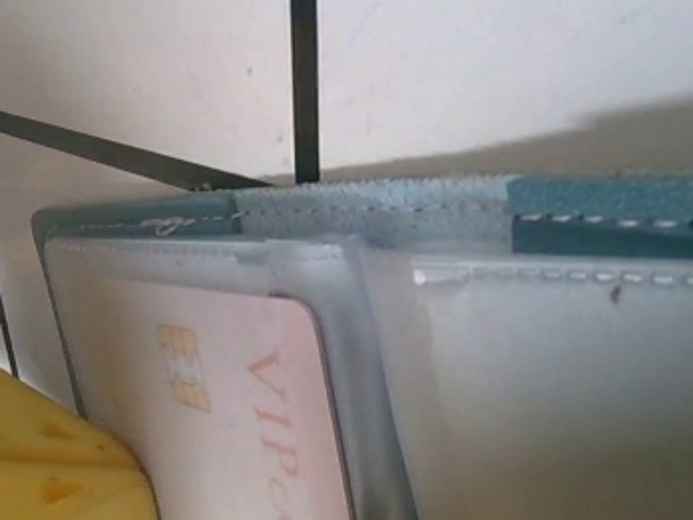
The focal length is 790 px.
Operator: is pixel 554,96 closer than 5 cm to the camera
True or false?
Robot: false
Operator: distance from camera to pixel 42,238? No need to be exact. Tell me briefly.
Robot: Estimated at 14 cm.
Operator: Which is further off, pixel 321,515 or pixel 128,365? Tell me briefly.
Robot: My answer is pixel 128,365.
Operator: Please give distance of pixel 42,238 from pixel 331,124. No need to be exact. Tell me briefly.
Robot: It's about 8 cm.
Operator: How far away does pixel 249,469 sit from the point where this was shot? No need to be exact. Tell me briefly.
Robot: Somewhere near 10 cm.
Operator: Measure the straight-line distance from pixel 249,469 to pixel 554,96. No need to be exact. Tell me briefly.
Robot: It's about 6 cm.
Operator: Need to know the nearer one: pixel 138,180 or pixel 331,124. Tell me briefly.
Robot: Pixel 331,124 is closer.
